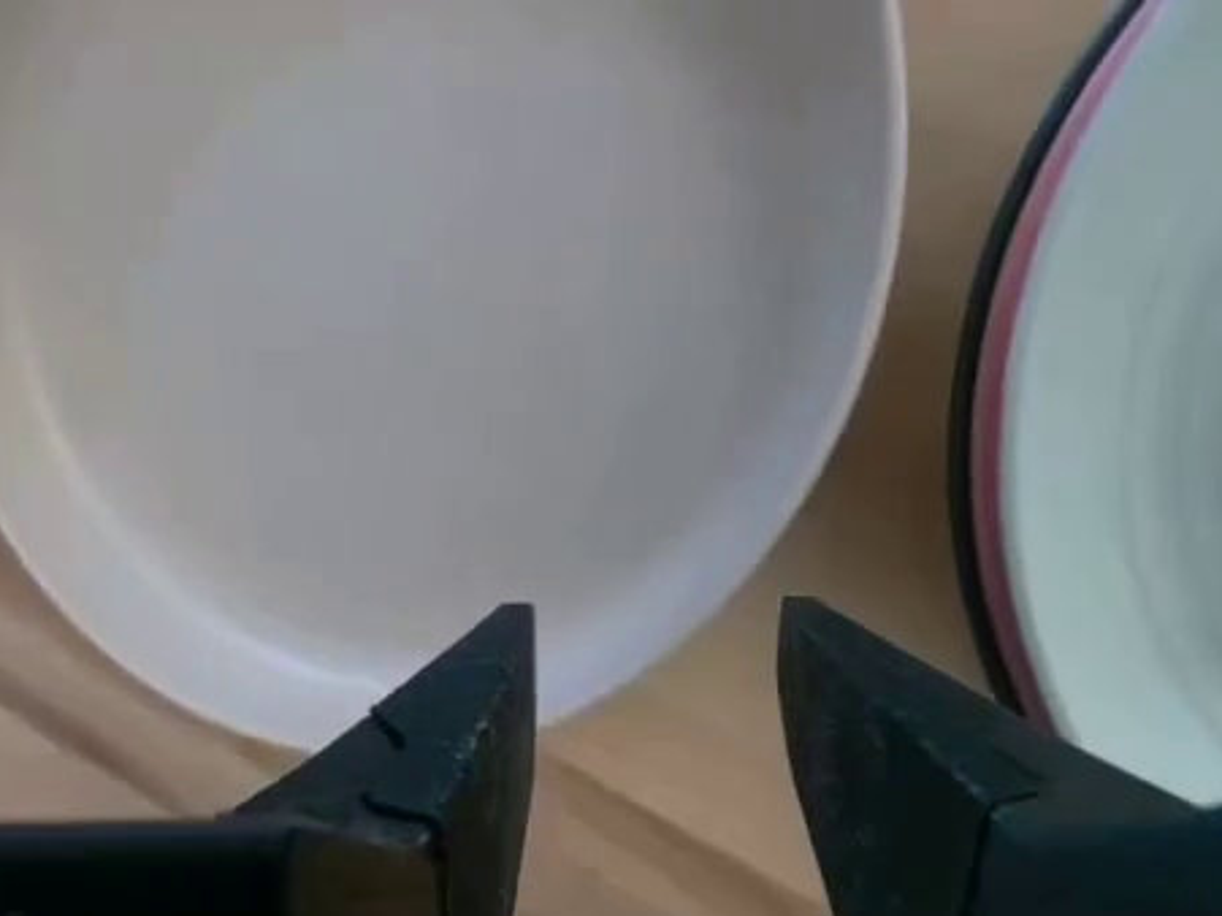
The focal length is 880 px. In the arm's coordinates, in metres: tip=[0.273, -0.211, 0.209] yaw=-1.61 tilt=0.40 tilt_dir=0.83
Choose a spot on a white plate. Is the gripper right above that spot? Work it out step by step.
White plate: pixel (275, 193)
Where the gripper would land: (795, 484)
Error right in the image ≈ -0.093 m
Error up in the image ≈ 0.070 m
Image right, in the arm's axes = (cos(yaw), sin(yaw)) = (cos(-1.61), sin(-1.61)) = (-0.039, -0.999)
Image up, in the arm's axes = (-sin(yaw), cos(yaw)) = (0.999, -0.039)
Move = error right × image right + error up × image up = -0.093 × (-0.039, -0.999) + 0.070 × (0.999, -0.039) = (0.074, 0.090) m
New position = tip + move = (0.273, -0.211) + (0.074, 0.090) = (0.347, -0.121) m
Length of the move = √(0.074² + 0.090²) = 0.117 m
Lined up (within 0.02 m)? 0.117 ≥ 0.02, so no
